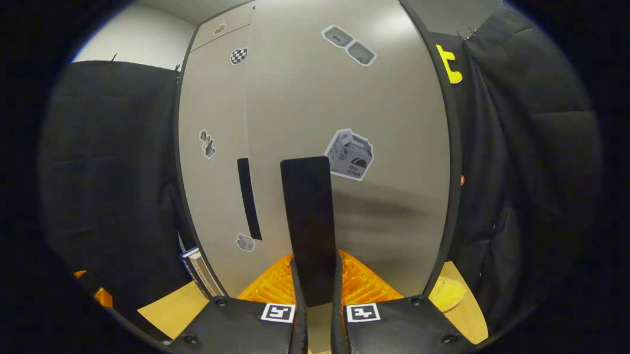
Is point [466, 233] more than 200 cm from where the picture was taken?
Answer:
no
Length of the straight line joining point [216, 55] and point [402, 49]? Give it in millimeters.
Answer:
327 mm
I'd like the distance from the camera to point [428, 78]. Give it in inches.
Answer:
7.7 in
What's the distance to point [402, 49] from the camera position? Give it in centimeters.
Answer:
18.9 cm
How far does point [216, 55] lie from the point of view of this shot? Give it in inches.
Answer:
10.1 in
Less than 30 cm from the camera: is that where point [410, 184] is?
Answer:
yes
